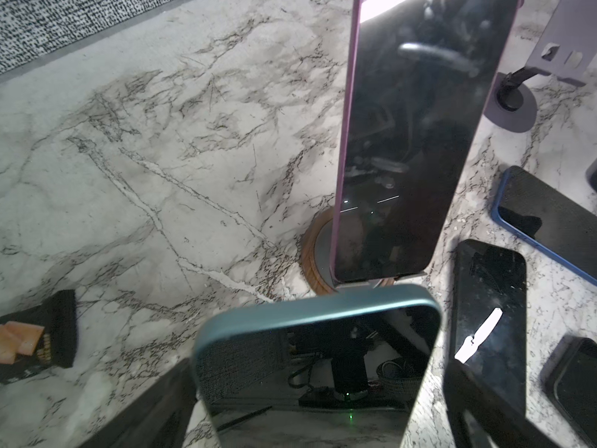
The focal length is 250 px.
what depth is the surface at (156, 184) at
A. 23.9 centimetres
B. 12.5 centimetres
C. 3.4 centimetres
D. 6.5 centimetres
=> A
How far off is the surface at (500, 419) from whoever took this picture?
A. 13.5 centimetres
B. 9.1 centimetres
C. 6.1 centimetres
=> C
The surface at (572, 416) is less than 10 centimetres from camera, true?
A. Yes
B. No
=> B
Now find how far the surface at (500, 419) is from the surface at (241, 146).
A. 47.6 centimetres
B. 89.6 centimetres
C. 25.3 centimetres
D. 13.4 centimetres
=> C
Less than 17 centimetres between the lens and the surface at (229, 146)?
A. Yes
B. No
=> B
